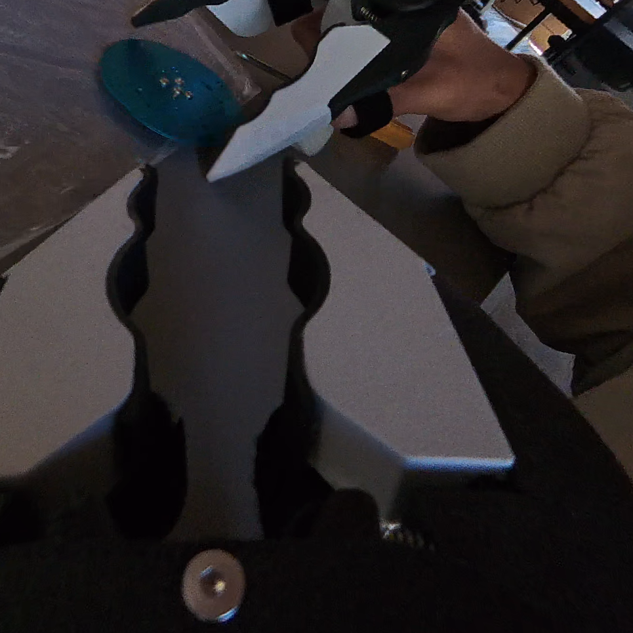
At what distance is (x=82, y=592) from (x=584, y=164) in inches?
13.66

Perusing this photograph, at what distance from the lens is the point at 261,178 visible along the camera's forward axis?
10.51 inches

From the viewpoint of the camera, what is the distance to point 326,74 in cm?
22.6

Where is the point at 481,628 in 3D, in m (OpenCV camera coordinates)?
(0.014, 0.026, 0.056)

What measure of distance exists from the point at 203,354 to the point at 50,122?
0.116 m

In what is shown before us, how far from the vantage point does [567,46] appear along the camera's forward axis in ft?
6.738

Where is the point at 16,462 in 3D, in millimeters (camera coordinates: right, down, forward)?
(-37, 17, 63)

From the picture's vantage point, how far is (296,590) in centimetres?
5.5

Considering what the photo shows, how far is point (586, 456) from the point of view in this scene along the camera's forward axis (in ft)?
0.250

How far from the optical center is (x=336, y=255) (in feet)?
0.330

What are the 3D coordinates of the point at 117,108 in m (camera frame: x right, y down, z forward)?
(-0.093, -0.098, 0.224)

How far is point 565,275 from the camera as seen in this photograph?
356mm

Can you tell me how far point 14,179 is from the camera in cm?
17.3

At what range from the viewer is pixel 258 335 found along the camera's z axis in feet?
0.709
